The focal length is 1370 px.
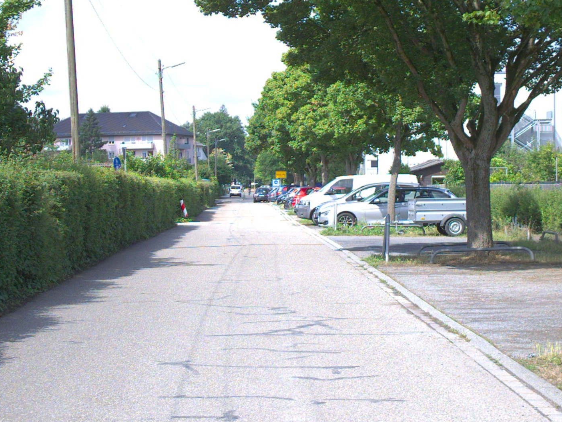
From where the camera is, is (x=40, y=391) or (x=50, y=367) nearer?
(x=40, y=391)

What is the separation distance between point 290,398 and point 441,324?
540 centimetres

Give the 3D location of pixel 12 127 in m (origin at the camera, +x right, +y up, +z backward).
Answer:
(-4.51, 1.40, -22.95)

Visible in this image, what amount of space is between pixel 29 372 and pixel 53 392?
1039mm

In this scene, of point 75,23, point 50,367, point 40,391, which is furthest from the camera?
point 75,23

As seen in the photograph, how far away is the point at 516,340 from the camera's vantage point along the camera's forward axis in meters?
13.3

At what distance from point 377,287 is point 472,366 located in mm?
8456

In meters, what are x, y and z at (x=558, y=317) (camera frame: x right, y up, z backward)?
(3.10, -1.19, -15.44)

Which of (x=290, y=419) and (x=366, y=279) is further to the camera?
(x=366, y=279)

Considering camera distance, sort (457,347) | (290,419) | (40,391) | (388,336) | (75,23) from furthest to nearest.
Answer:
(75,23), (388,336), (457,347), (40,391), (290,419)

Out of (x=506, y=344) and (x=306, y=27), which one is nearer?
(x=506, y=344)

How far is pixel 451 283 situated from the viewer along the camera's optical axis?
20346mm

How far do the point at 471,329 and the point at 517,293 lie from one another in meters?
4.61

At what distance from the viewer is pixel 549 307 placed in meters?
16.6

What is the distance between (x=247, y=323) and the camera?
48.2ft

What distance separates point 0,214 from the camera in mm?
15802

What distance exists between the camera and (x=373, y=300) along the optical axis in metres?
17.7

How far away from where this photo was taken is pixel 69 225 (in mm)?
20173

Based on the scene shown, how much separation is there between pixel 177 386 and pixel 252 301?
716 centimetres

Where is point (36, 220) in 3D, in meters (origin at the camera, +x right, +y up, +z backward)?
(-3.19, -0.12, -17.85)

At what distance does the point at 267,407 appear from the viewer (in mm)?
9365

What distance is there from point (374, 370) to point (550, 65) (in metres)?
19.0

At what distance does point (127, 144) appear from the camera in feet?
187
